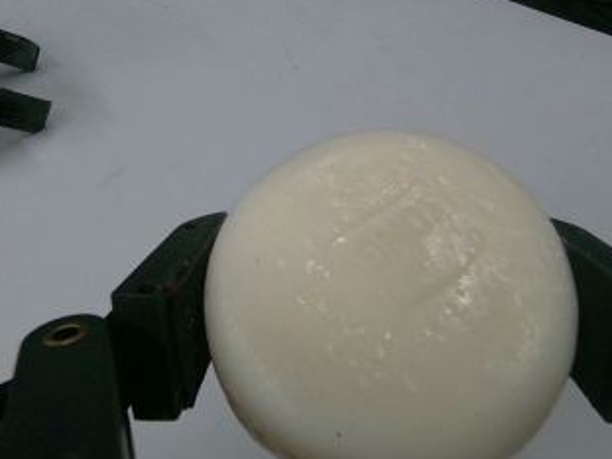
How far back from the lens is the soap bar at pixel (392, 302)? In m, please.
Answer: It's about 0.07 metres away.
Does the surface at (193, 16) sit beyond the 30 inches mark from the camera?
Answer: No
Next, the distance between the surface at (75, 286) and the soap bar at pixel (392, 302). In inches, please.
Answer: Somewhere around 8 inches.
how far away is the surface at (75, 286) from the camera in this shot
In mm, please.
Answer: 230 millimetres from the camera.
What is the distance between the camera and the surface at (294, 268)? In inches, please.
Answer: Close to 3 inches.
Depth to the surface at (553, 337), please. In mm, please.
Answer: It's about 64 millimetres away.
